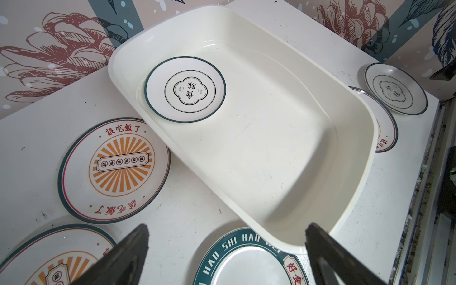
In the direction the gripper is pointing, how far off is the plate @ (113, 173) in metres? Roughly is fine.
0.17
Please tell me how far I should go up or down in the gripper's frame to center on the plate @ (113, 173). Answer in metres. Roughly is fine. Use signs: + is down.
0.09
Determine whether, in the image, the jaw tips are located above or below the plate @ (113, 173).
below
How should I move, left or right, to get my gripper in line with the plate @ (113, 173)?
left
